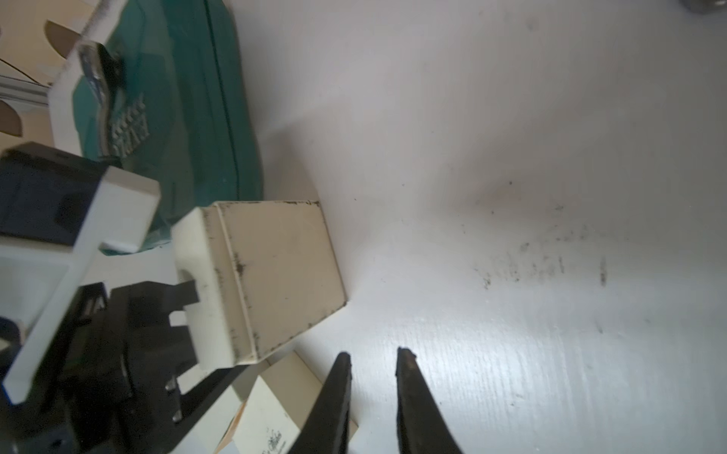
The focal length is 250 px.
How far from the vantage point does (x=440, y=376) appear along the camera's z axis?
15.7cm

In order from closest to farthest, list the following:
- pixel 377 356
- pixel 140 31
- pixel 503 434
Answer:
pixel 503 434 → pixel 377 356 → pixel 140 31

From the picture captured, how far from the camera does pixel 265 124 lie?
21.5cm

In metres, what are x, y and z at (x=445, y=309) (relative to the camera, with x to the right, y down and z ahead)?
(0.048, 0.048, 0.153)

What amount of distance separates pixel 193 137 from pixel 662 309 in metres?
0.278

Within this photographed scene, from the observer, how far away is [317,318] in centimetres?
16.2

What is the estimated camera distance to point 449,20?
0.141 m

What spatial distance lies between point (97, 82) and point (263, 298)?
0.240 m

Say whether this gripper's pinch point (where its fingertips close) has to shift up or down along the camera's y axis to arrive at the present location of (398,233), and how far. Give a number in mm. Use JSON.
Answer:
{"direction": "up", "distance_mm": 45}

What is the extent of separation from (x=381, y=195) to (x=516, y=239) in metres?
0.080

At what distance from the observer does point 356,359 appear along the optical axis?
18.7cm

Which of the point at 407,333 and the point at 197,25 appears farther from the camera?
the point at 197,25

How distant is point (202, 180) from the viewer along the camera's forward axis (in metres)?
0.183

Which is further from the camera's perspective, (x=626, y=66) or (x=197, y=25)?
(x=197, y=25)

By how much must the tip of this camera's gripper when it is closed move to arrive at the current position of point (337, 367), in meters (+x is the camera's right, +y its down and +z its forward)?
(-0.010, -0.007, -0.011)

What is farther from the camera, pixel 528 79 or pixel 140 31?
pixel 140 31

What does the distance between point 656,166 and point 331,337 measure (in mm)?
202

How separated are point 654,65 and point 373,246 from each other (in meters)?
0.153

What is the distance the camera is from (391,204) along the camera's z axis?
164 millimetres

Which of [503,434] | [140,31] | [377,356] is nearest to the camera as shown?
[503,434]

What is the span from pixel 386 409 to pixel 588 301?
0.138 meters

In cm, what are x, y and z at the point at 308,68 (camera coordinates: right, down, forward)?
(-4.3, -10.8, 18.9)

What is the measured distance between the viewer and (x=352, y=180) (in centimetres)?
17.6

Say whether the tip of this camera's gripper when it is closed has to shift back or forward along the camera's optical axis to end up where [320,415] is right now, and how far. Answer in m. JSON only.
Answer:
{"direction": "back", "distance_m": 0.029}

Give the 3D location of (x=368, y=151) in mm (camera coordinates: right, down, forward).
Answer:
(2, -45, 169)

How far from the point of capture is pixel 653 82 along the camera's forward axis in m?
0.106

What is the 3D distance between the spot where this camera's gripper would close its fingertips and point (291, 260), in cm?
8.3
